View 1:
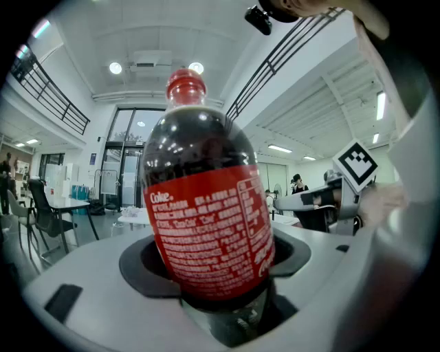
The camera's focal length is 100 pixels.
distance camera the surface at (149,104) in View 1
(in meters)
Estimated at 3.41 m.
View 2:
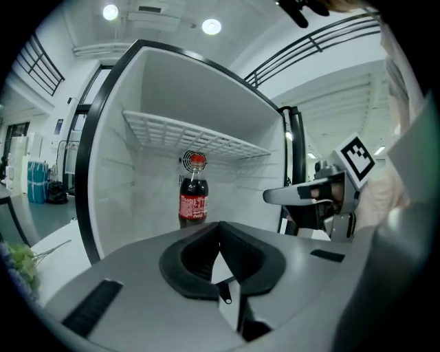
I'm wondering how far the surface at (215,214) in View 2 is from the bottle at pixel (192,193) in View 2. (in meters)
Around 0.22 m.
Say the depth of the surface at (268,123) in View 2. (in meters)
0.29 m or so.
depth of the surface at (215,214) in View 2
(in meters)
Roughly 0.38 m from the viewpoint.
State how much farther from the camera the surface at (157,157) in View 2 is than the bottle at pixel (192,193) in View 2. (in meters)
Depth difference is 0.09 m.
